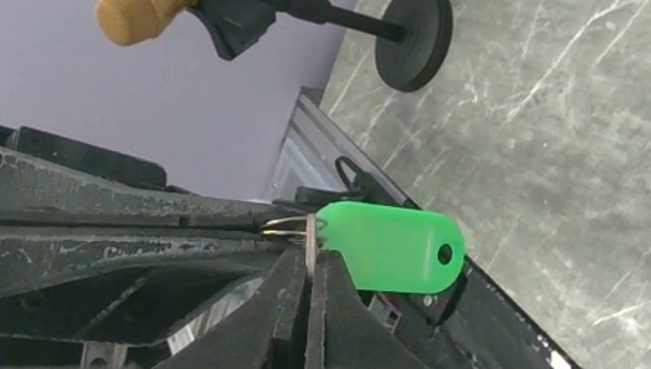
### From this vantage point, how far off is the keys located at (393, 244)? (Unit: centimeters) Answer in JSON.
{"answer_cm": 16.6}

### From the camera, how far is the surface at (18, 93)? (Unit: centimeters) Answer in JSON.
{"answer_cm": 70.6}

### How far back from the lens is the surface at (498, 160)? (Unit: centimeters) Answer in JSON.
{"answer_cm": 53.5}

### Which would the camera see as farther away: the surface at (124, 212) or the surface at (526, 93)? Answer in JSON.
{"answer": "surface at (526, 93)"}

### what depth is the surface at (426, 190) at
(Unit: centimeters) Answer in JSON.
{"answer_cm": 61.4}

### how far is the keys located at (393, 244) from the surface at (426, 190) in real life
(Unit: centimeters) Answer in JSON.
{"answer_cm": 45.5}

### Distance of the surface at (216, 28) from the lens? (Unit: centimeters) Answer in JSON.
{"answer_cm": 53.3}

### Checking: how far is the surface at (376, 174) from my camera right now? (Unit: centimeters) Answer in JSON.
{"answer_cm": 68.1}

